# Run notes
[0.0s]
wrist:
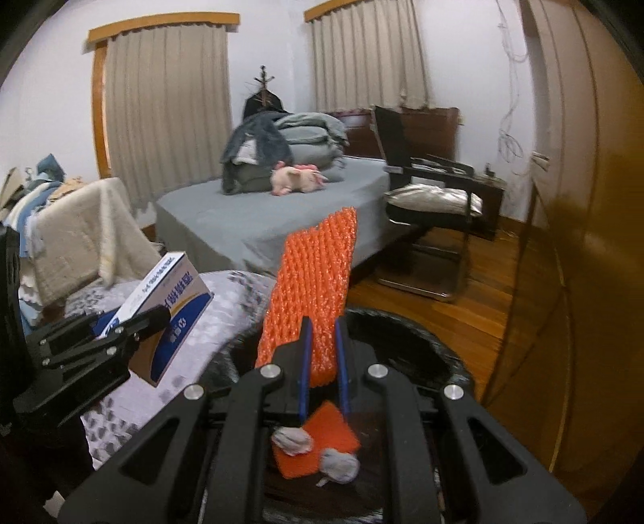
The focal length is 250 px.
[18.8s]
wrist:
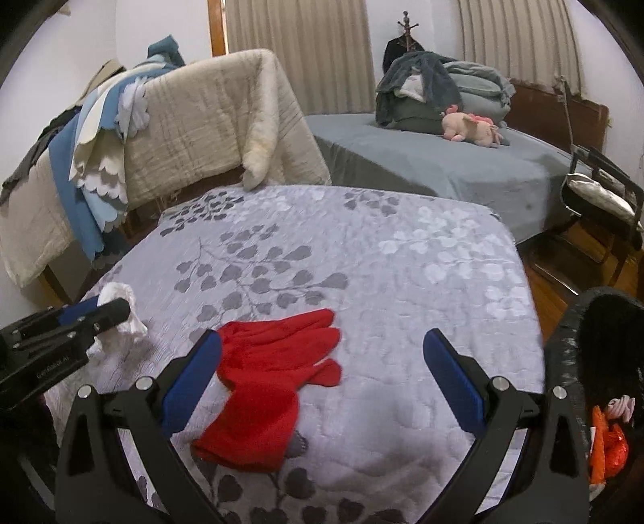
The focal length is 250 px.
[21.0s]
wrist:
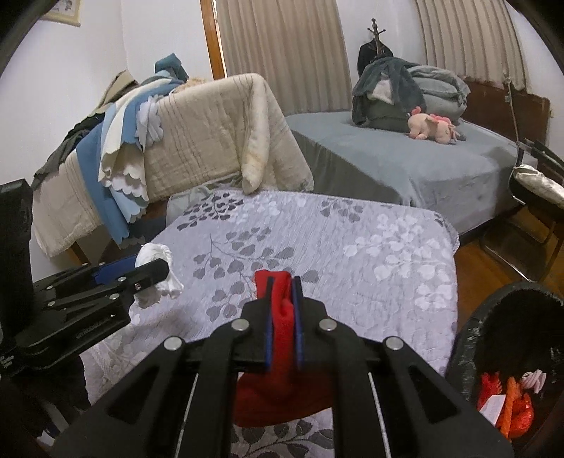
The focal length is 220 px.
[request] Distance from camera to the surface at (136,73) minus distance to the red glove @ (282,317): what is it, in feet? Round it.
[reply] Roughly 5 ft
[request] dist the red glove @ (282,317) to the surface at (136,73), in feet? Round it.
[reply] Roughly 9 ft
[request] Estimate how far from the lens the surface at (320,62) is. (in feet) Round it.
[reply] Roughly 6 ft
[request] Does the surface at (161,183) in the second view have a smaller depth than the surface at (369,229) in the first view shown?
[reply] Yes
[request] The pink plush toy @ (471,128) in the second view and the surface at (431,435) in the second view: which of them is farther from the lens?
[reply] The pink plush toy @ (471,128) in the second view
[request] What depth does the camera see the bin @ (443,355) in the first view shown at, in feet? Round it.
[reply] Roughly 1 ft
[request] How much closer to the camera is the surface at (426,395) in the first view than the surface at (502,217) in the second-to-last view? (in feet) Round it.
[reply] 2 ft
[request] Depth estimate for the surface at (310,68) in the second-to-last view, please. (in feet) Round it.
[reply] Roughly 6 ft
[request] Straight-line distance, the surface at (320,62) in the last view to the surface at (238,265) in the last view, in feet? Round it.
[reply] Roughly 9 ft
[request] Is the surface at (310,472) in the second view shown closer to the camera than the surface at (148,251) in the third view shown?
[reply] Yes
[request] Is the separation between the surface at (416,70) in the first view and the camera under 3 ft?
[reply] No
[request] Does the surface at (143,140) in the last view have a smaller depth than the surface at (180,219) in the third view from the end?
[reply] Yes
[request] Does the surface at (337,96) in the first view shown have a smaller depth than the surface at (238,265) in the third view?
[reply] No
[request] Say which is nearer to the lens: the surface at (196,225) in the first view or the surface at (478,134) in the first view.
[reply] The surface at (196,225) in the first view
